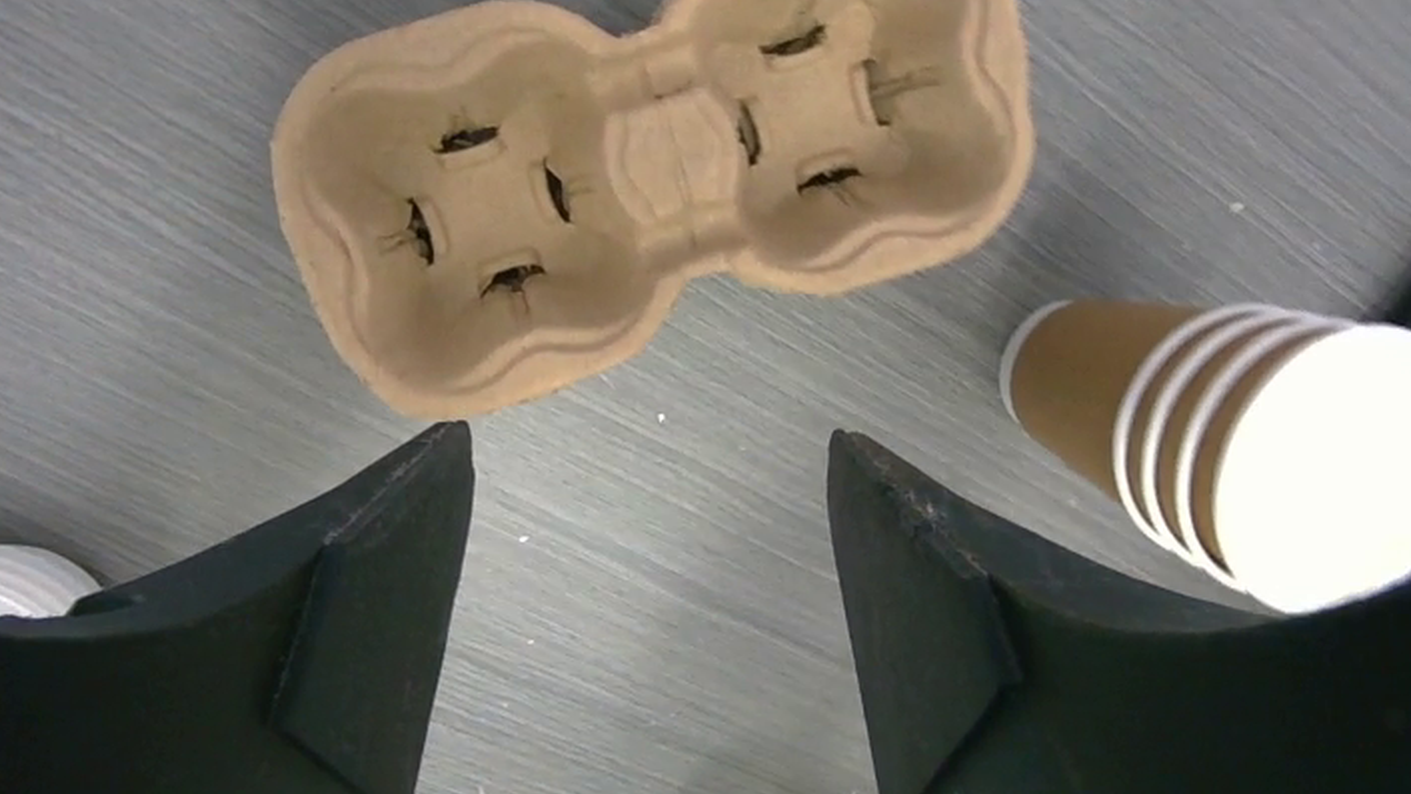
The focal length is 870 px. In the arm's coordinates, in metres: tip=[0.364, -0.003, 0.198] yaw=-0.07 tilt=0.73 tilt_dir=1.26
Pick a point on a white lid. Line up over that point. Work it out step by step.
White lid: at (1348, 457)
Where the gripper would land: (578, 351)
Offset right in the image ≈ 0.214 m
Offset up in the image ≈ -0.029 m
Image right, in the arm's axes = (cos(yaw), sin(yaw)) = (cos(-0.07), sin(-0.07)) = (0.998, -0.070)
Image up, in the arm's axes = (-sin(yaw), cos(yaw)) = (0.070, 0.998)
Move = offset right × image right + offset up × image up = 0.214 × (0.998, -0.070) + (-0.029) × (0.070, 0.998) = (0.212, -0.044) m
New position = tip + move = (0.364, -0.003) + (0.212, -0.044) = (0.576, -0.047) m
Length of the move = √(0.212² + (-0.044)²) = 0.217 m
Lined up before the move (within 0.02 m)? 0.217 ≥ 0.02, so no
